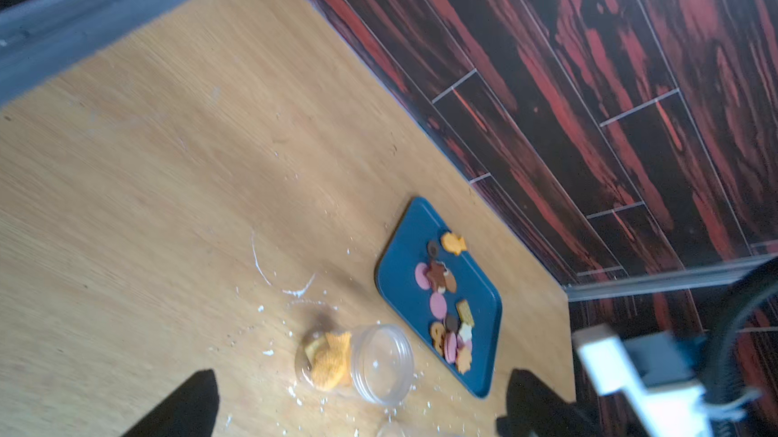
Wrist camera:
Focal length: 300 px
Distance from the fingertips to the unlidded jar at (382, 362): 7.9 inches.
The blue tray at (405, 245) is positioned to the gripper's right.
The approach depth from the fingertips to the blue tray at (405, 245) is about 15.1 inches.
